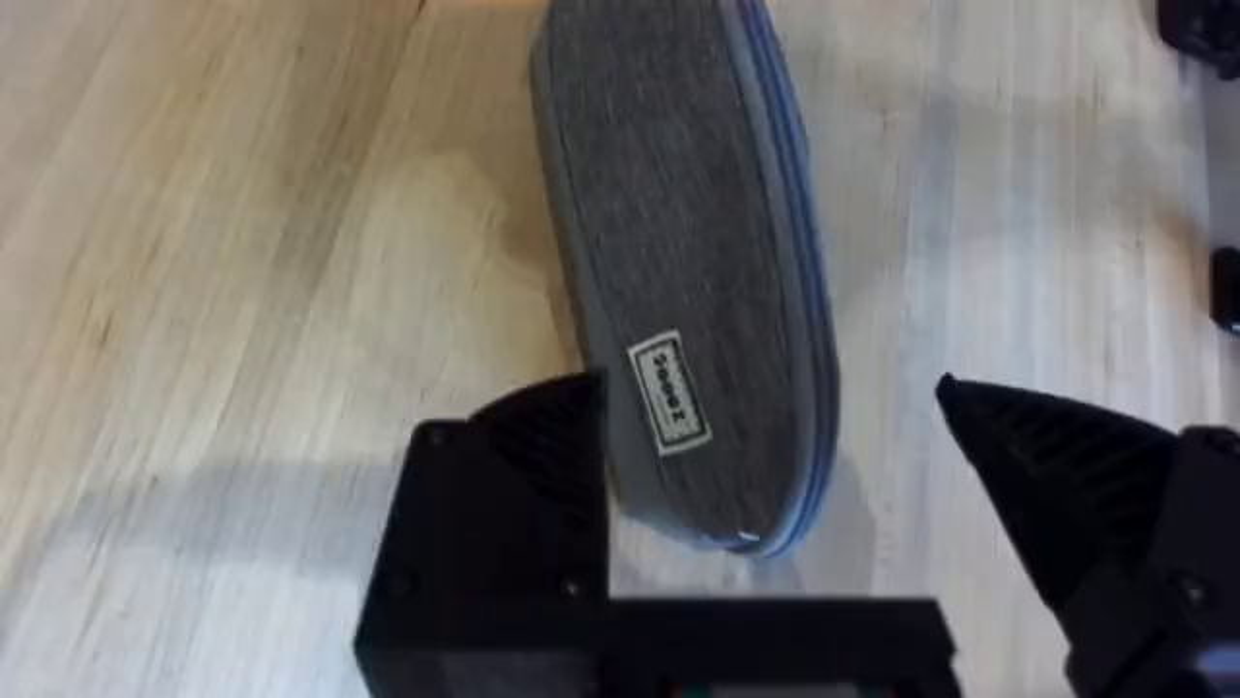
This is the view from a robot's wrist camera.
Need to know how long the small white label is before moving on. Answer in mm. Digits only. 37
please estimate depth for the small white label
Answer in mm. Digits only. 222
